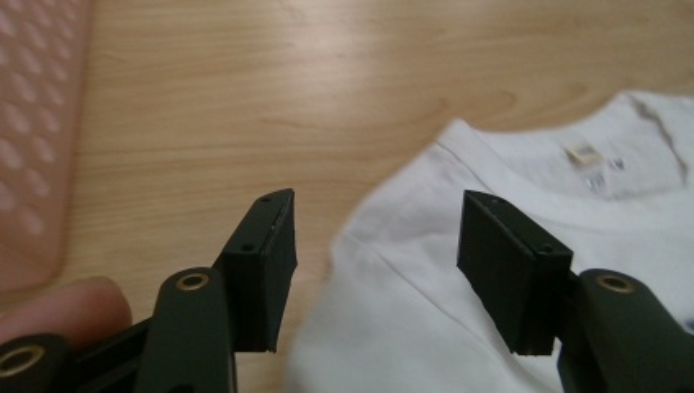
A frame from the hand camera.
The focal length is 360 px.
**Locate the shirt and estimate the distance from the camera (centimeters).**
(573, 213), 16 centimetres

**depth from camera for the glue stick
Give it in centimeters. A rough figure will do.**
No glue stick visible

